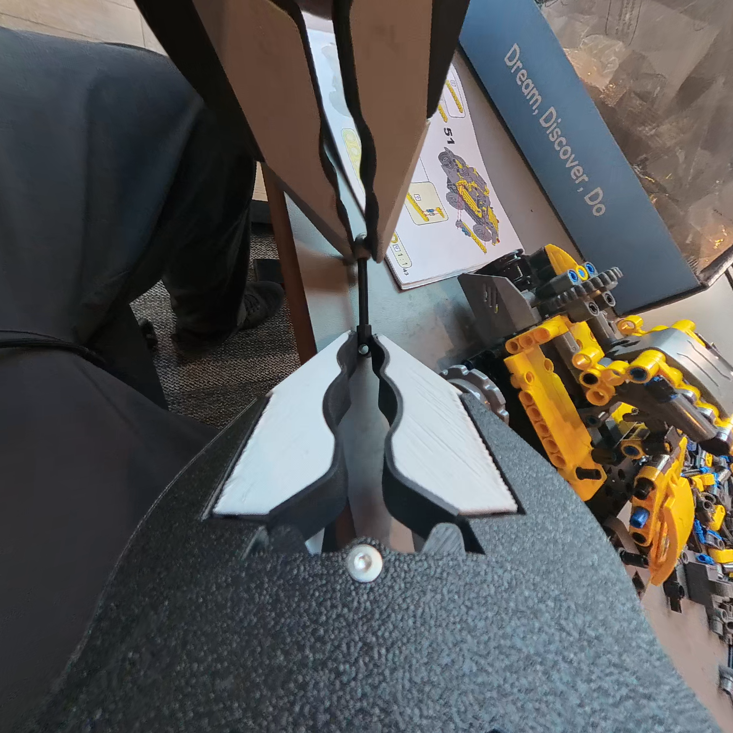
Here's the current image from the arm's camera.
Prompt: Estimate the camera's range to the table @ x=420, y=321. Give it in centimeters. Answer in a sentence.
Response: Seen from the camera, the table @ x=420, y=321 lies at a depth of 17.7 cm.

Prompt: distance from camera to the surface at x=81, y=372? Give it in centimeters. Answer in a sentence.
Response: The camera is separated from the surface at x=81, y=372 by 21.7 cm.

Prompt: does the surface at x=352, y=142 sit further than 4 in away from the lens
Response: yes

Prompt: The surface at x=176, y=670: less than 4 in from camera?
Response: yes

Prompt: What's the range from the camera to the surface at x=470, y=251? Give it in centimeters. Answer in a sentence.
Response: In camera coordinates, the surface at x=470, y=251 has a depth of 20.9 cm.

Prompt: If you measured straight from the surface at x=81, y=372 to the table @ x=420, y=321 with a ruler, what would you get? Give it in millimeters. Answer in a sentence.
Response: The distance of the surface at x=81, y=372 from the table @ x=420, y=321 is about 237 mm.

